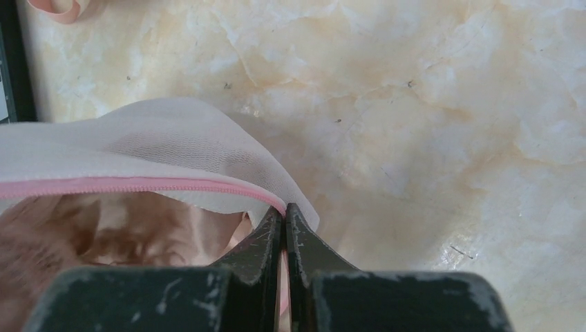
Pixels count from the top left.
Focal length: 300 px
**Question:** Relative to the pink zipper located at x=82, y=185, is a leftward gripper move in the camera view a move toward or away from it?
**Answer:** toward

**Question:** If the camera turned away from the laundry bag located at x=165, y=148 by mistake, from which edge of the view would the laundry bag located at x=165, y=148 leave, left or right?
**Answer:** left

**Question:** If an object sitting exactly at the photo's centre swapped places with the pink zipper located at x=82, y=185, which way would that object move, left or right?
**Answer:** left

